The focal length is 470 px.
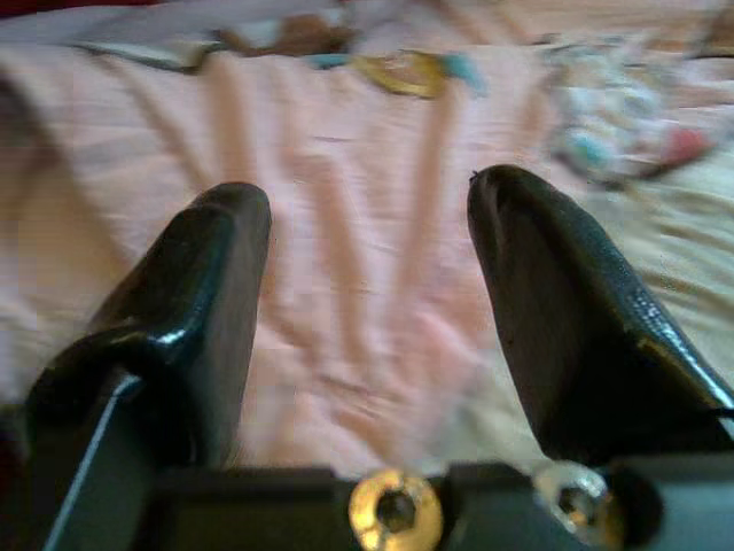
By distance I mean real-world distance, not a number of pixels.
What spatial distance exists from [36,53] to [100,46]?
1.56 inches

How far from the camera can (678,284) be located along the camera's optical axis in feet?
1.081

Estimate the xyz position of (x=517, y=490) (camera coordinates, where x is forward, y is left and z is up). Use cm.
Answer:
(4.9, -1.6, -2.3)

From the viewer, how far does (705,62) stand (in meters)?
0.473

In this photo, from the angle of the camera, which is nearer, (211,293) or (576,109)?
(211,293)

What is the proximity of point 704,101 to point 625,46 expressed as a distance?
3.73 inches

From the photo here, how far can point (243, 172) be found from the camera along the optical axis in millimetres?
259

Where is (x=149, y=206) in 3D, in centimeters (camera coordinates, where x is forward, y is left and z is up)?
(23.7, 11.0, 3.4)

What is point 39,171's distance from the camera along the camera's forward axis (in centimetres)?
23.5

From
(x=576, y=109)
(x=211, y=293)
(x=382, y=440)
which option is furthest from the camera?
(x=576, y=109)

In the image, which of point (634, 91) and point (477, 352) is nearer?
point (477, 352)

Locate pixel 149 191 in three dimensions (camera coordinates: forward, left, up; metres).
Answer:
(0.239, 0.110, 0.041)

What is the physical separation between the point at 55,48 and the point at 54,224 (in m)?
0.099

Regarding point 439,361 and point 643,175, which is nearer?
point 439,361

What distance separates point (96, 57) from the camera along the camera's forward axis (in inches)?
10.13

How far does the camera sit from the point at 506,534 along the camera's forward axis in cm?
4.5

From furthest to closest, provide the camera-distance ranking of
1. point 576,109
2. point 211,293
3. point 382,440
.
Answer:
point 576,109 > point 382,440 > point 211,293

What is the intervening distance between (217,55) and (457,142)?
170 mm

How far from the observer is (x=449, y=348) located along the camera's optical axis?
0.249 metres

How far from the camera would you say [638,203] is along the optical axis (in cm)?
37.9

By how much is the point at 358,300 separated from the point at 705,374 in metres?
0.193

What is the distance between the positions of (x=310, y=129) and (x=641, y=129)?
28.6 cm

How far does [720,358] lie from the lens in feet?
0.961
